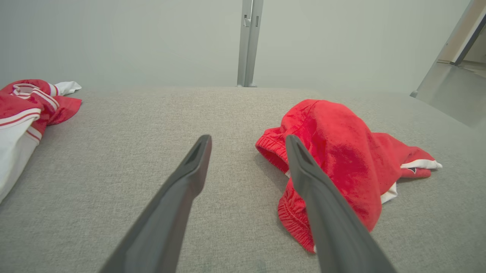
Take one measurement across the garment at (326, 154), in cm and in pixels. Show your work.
Actual size ≈ 14.9 cm
Endpoints: (288, 112), (379, 214)
Apparent size = √((379 - 288)² + (214 - 112)²) = 137 px
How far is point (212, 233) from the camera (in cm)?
18.4
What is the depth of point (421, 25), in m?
0.785
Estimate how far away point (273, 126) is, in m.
0.323
